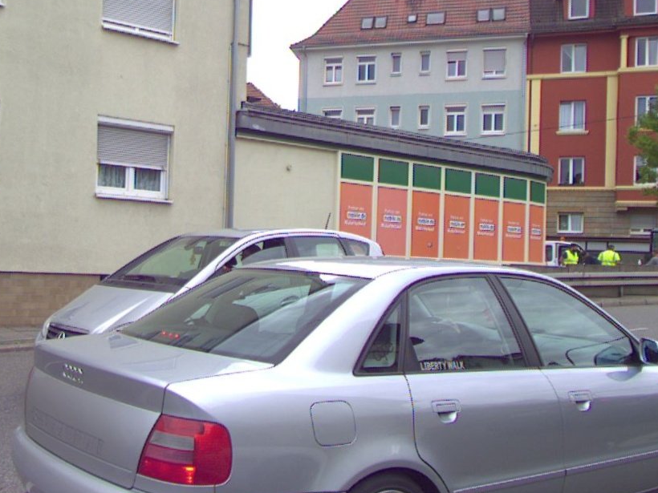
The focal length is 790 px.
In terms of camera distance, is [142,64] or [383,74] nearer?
[142,64]

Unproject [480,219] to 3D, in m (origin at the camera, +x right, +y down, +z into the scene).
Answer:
(3.73, -0.67, 21.34)

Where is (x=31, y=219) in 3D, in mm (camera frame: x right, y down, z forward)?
(-4975, -439, 12666)

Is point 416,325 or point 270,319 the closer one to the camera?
point 270,319

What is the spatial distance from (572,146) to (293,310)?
167ft

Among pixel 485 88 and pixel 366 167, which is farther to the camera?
pixel 485 88

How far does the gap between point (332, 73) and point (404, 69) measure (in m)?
4.70

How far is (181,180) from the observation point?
14.8 meters

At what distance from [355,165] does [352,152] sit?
1.00 feet

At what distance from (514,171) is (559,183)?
30303 mm

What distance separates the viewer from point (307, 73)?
54.0 metres

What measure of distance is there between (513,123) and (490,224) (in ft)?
104

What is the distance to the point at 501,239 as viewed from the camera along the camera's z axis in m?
22.0

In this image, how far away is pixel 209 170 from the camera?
50.3 ft

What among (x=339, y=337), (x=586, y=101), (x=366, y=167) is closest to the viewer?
(x=339, y=337)

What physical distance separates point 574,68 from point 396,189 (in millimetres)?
35895

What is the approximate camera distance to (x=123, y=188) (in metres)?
14.1

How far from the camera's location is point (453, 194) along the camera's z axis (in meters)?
20.6

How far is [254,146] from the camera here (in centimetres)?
1615

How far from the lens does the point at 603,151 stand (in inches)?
2011

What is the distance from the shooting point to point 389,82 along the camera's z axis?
53085 millimetres

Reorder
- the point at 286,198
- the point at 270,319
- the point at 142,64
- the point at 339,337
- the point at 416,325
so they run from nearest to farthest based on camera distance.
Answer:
the point at 270,319 < the point at 339,337 < the point at 416,325 < the point at 142,64 < the point at 286,198

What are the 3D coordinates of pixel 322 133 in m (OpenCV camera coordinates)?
(-0.17, -2.32, 17.18)
